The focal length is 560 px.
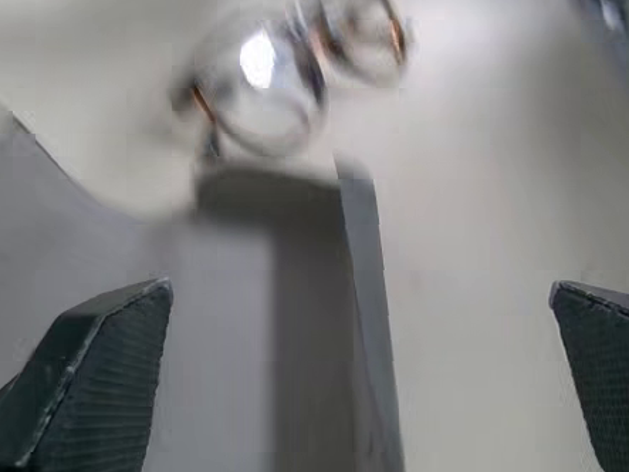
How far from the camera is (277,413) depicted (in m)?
0.151

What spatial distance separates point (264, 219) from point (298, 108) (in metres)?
0.062

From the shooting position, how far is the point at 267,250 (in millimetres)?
184

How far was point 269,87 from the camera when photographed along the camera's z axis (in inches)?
9.41

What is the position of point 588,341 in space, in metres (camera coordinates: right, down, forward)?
(0.044, 0.017, 0.089)

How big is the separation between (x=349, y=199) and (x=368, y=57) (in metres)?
0.128

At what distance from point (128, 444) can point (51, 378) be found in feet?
0.066

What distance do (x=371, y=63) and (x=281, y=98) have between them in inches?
1.99

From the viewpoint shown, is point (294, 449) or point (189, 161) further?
point (189, 161)

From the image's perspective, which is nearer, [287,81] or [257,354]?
[257,354]

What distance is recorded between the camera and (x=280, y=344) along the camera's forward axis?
16.4cm

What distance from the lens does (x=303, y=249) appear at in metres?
0.186

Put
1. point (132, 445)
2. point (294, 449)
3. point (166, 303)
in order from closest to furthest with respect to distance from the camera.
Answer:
point (132, 445) < point (166, 303) < point (294, 449)

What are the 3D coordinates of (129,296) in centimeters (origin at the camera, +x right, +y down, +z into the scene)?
(-2.9, 0.9, 8.7)

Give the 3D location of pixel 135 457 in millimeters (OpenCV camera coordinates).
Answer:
(-26, 32, 81)

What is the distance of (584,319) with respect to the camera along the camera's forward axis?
9.1 cm

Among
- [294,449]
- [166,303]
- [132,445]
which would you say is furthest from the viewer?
[294,449]

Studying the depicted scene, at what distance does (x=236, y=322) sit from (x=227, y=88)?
11.1 centimetres

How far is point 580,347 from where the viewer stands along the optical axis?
3.62 inches

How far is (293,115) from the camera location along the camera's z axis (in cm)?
22.9

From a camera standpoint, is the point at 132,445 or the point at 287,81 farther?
the point at 287,81

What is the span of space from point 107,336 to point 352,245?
84mm

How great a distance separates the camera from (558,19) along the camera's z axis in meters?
0.311
